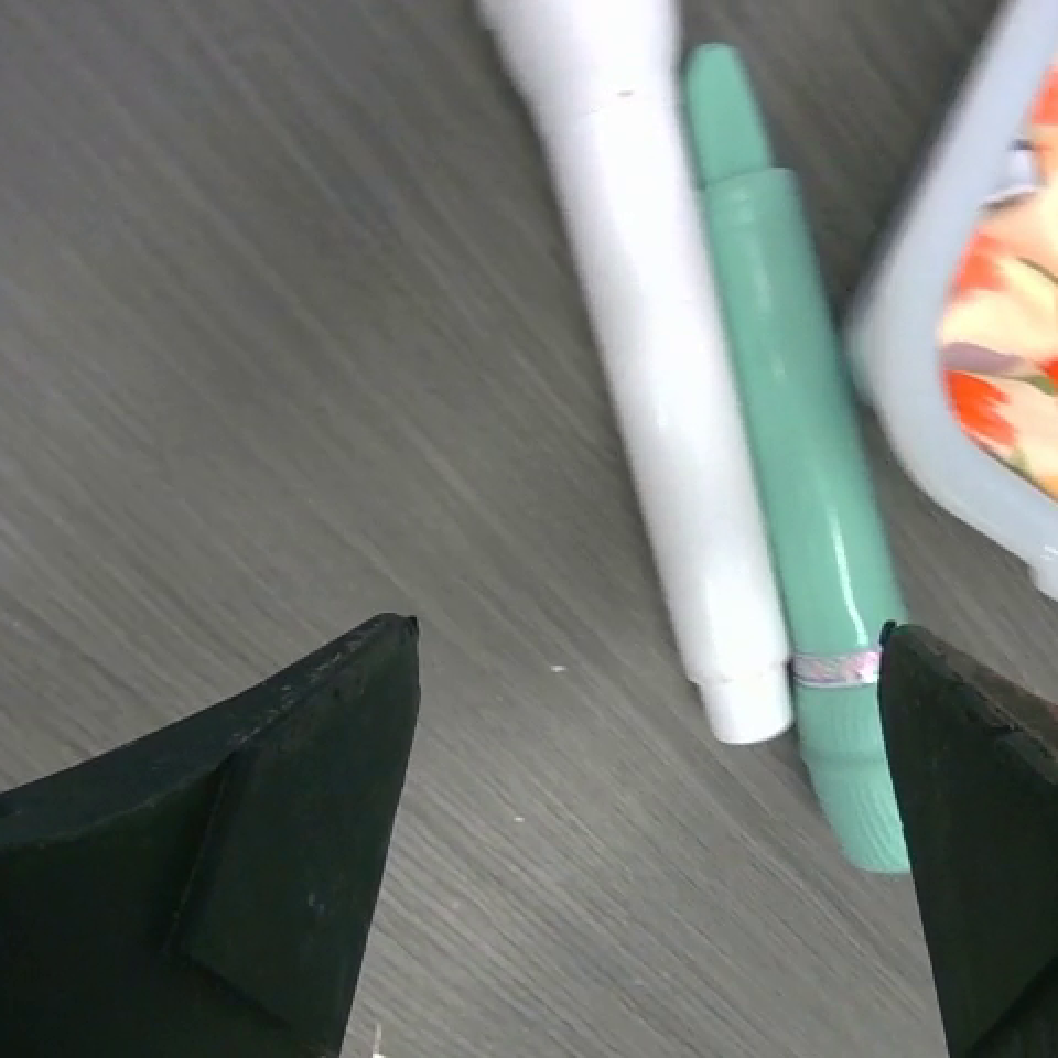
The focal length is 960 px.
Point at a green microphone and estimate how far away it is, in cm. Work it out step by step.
Position in the image: (807, 463)
Edges: (754, 468), (863, 448)
Apparent span = √((863 − 754)² + (468 − 448)²) = 111 px
True span ≈ 3.1 cm
Depth = focal length × true span / apparent span = 960 × 3.1 / 111 = 26.8 cm
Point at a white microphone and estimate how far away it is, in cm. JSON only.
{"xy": [653, 373], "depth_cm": 24.6}
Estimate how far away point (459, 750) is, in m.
0.270
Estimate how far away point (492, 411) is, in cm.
26.3
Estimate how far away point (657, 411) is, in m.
0.248
